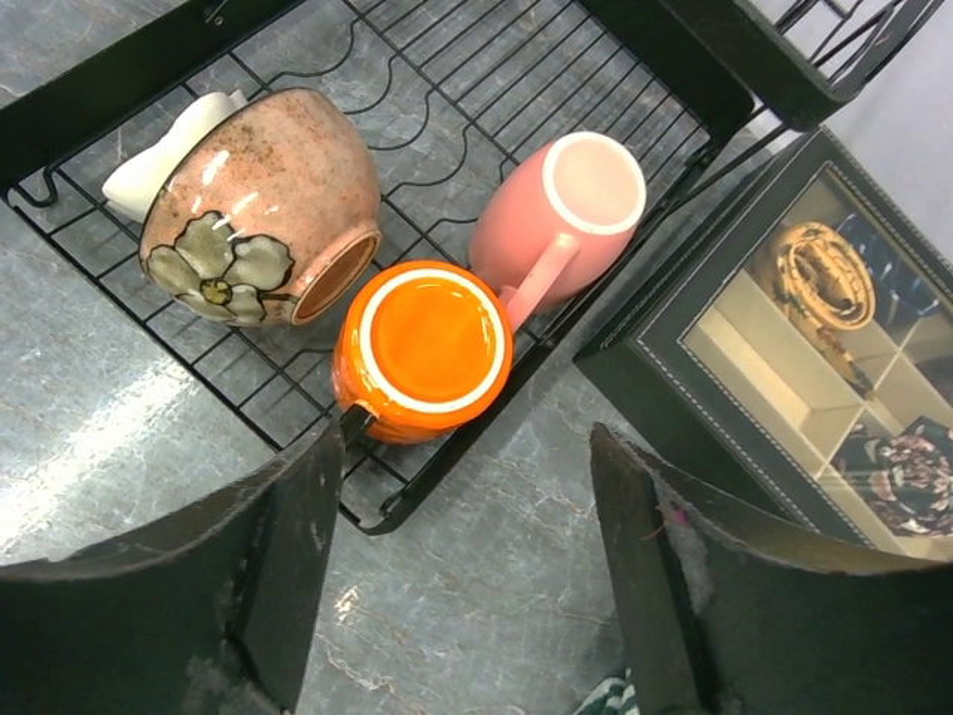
[request] Is the pixel column number of the brown bowl at x=261, y=224 higher than that of the image's centre column?
[reply] no
[request] Suppose someone at the camera is told the pink mug at x=574, y=201 is rightward of the orange mug at x=425, y=350. Were they told the truth?
[reply] yes
[request] Suppose a tracker confused the two and placed the pink mug at x=574, y=201 at the orange mug at x=425, y=350's location. In the image, is its error toward the right or left?
[reply] left
[request] Hit the small pale bowl at x=157, y=164 sideways toward the farthest side edge of the frame. Which way is that, left or right?
[reply] right
